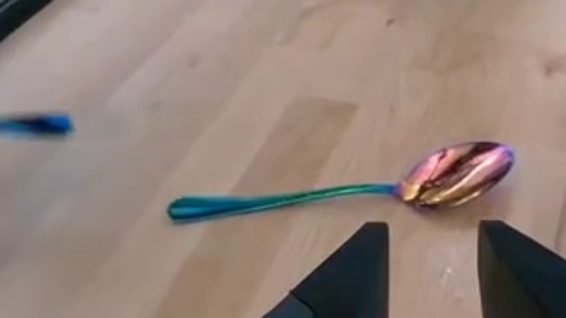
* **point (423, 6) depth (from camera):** 45 cm
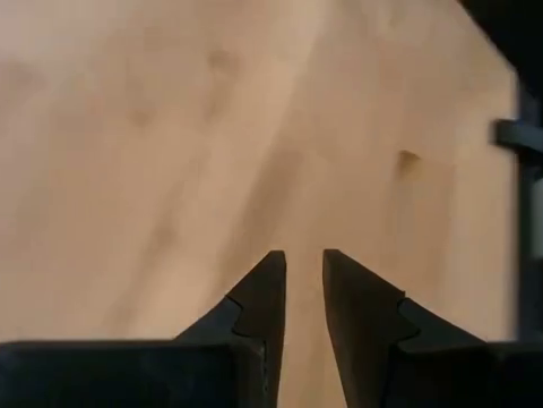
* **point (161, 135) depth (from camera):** 27 cm
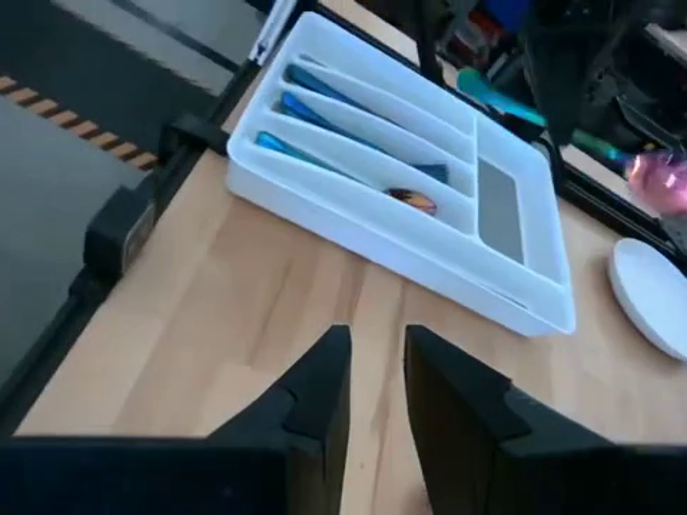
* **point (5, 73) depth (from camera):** 131 cm
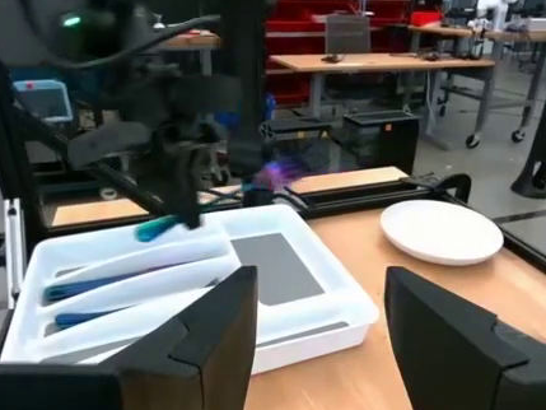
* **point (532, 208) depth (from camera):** 255 cm
